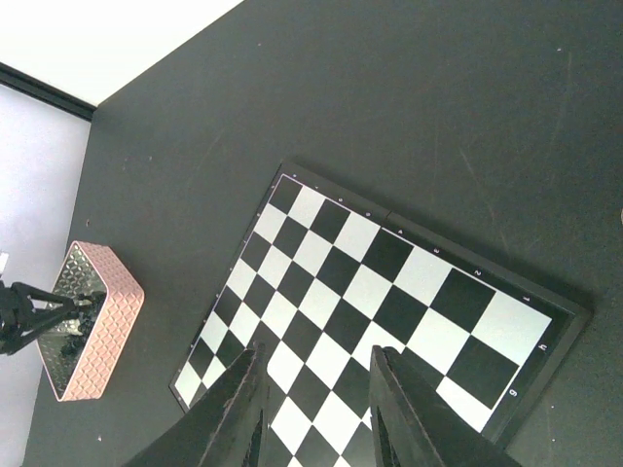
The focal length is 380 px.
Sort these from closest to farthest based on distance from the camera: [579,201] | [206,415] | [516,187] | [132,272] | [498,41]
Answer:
[206,415] → [579,201] → [516,187] → [498,41] → [132,272]

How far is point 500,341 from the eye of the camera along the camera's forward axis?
22.7 cm

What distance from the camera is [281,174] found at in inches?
14.85

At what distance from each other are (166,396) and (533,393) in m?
0.377

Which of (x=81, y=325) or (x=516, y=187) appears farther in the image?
(x=81, y=325)

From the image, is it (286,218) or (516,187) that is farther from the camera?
(286,218)

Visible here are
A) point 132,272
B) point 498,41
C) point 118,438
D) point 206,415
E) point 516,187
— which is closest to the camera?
point 206,415

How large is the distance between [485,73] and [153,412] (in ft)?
1.588

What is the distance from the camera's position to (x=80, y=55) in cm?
69.7

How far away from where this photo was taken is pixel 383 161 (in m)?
0.326

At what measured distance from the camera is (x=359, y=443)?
26.5 cm

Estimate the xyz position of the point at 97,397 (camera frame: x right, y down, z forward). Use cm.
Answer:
(-29.0, 22.5, 52.1)

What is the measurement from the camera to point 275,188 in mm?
378

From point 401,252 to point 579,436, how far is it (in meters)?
0.146

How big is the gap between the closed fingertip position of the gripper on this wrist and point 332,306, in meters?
0.212

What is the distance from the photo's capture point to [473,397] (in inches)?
9.00

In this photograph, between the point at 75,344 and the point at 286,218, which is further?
the point at 75,344

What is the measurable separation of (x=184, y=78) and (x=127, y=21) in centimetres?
14.9

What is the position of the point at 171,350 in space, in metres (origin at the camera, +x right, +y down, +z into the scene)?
(-0.160, 0.137, 0.448)

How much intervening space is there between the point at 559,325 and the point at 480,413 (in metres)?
0.069

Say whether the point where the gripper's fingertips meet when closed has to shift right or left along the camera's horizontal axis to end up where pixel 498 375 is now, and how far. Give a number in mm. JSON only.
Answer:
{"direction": "right", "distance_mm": 110}

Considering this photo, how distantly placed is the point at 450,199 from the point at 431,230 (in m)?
0.026

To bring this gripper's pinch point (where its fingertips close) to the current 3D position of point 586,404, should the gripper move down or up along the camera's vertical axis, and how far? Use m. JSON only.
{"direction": "down", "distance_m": 0.060}

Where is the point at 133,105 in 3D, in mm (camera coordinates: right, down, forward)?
(-316, -235, 687)

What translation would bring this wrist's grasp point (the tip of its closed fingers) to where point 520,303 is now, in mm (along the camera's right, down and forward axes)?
(124, 7, 130)

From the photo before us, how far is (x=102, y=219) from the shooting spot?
2.152 feet

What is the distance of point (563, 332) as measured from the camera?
20.9cm
